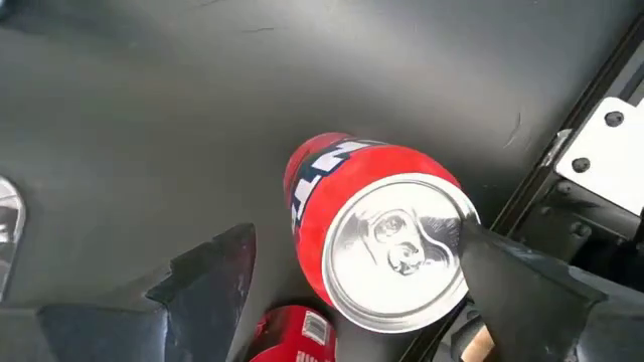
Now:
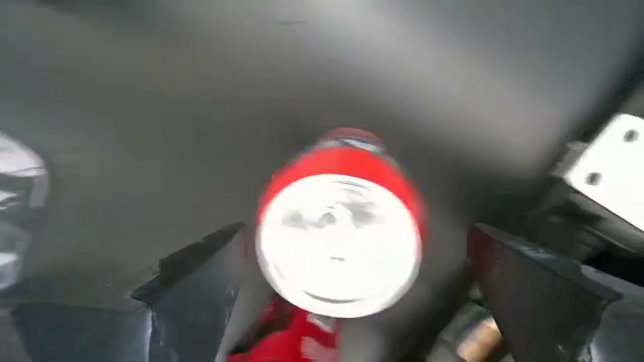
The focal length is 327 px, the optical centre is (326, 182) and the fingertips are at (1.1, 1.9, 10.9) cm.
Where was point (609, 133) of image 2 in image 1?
[594, 118]
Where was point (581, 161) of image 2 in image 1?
[567, 148]
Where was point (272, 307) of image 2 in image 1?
[264, 324]
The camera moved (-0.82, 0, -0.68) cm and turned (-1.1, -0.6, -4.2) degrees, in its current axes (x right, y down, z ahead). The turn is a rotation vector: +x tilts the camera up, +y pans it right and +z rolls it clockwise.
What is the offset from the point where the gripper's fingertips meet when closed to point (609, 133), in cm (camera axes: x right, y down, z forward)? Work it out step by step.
Match in image 1: (594, 118)
Lens distortion: small
Corrected for the turn = (594, 118) rotated by (1.1, 0.6, 4.2) degrees = (605, 131)
Disparity in x = 605 - 609 = -4 px, too small to triangulate
Depth: about 18.9 cm
Right of the camera: about 16.6 cm
Down from the camera: about -2.9 cm
From the fingertips = (right, down, depth) - fingertips = (16.6, -2.9, 18.9) - (1.1, 1.9, 10.9) = (15.5, -4.8, 8.0) cm
Between the fingers? no
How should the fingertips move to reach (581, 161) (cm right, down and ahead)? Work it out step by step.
Match in image 1: (567, 148)
Lens distortion: small
Corrected for the turn = (567, 148) rotated by (1.1, 0.6, 4.2) degrees = (575, 159)
Disparity in x = 575 - 581 = -6 px, too small to triangulate
Depth: about 19.5 cm
Right of the camera: about 15.4 cm
Down from the camera: about -1.3 cm
From the fingertips = (right, down, depth) - fingertips = (15.4, -1.3, 19.5) - (1.1, 1.9, 10.9) = (14.3, -3.2, 8.6) cm
Between the fingers? no
